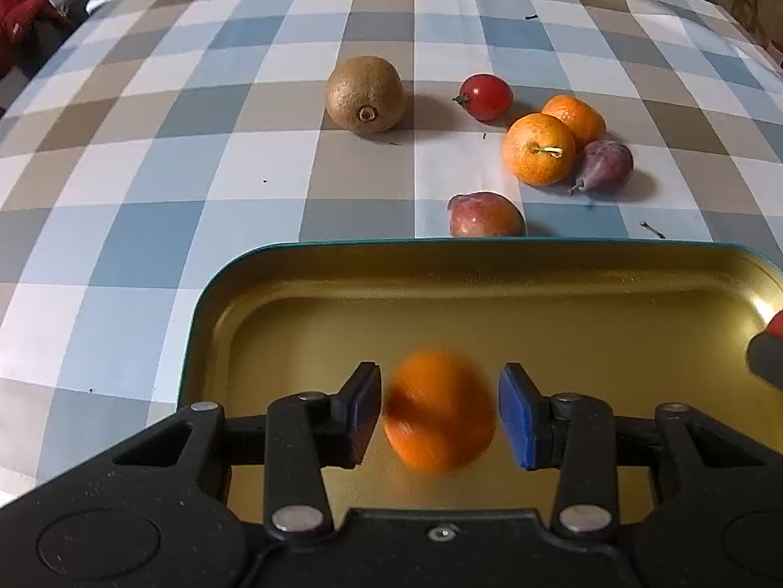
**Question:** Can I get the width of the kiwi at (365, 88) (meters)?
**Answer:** 0.049

